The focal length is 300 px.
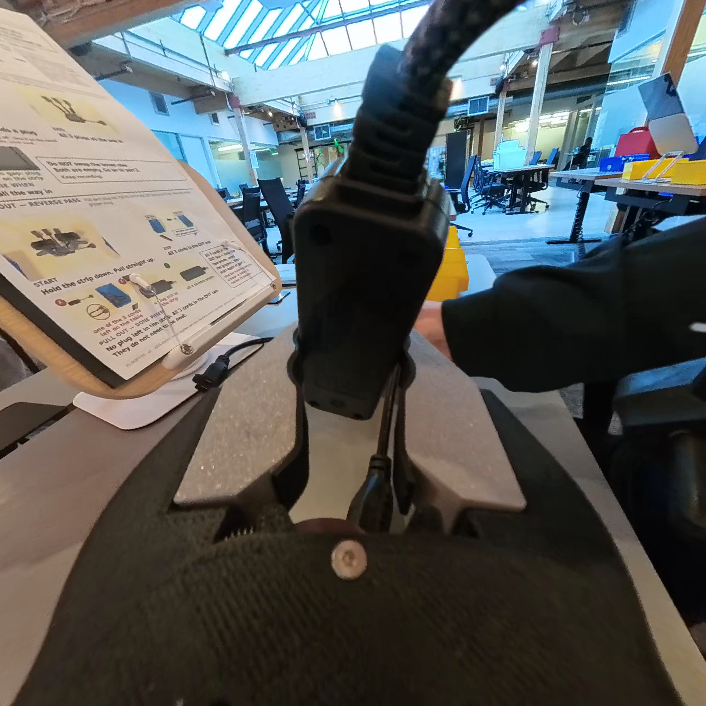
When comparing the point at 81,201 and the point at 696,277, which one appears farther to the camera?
the point at 81,201

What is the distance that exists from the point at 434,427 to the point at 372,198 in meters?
0.059

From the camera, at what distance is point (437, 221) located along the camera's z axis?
0.225ft

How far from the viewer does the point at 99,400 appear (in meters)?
0.389

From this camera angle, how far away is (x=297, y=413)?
84 mm

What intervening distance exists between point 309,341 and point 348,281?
3.3 cm

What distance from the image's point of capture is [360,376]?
4.53 inches

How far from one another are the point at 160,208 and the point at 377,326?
0.401m

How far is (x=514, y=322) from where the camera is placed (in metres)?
0.233

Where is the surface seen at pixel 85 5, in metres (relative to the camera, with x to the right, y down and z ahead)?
(-3.110, -4.041, 3.443)

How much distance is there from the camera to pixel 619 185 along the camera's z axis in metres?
2.053

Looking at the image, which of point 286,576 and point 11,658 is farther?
point 11,658

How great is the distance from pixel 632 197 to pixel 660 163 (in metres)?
0.209

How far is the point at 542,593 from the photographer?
0.046 meters

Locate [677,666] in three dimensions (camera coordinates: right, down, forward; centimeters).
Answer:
(15.8, 15.3, 14.4)

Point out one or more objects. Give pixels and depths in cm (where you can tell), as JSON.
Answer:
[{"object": "black power strip", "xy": [366, 298], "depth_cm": 8.4}, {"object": "thin black cord", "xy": [385, 420]}, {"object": "wooden stand", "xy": [213, 196], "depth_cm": 45.7}, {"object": "dark sleeve", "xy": [573, 305], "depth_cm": 21.8}, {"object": "thick braided cable", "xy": [424, 46]}, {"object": "loose black plug", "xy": [212, 376], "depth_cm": 37.8}]

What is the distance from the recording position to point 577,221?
329.1 centimetres

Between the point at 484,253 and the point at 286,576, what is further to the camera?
the point at 484,253
